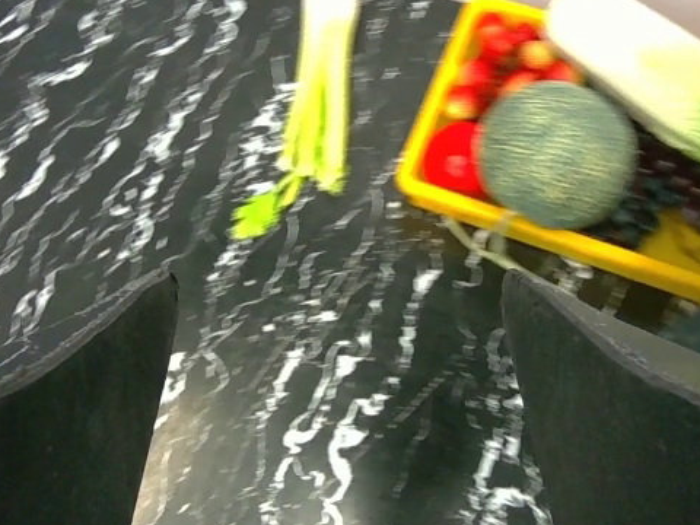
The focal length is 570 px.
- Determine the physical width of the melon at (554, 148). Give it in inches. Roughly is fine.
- For the melon at (554, 148), the width is 5 in.
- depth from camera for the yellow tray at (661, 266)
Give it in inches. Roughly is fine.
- The yellow tray at (661, 266) lies at roughly 19 in from the camera.
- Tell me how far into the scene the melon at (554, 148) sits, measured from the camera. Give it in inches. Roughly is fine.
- Seen from the camera, the melon at (554, 148) lies at a depth of 16 in.
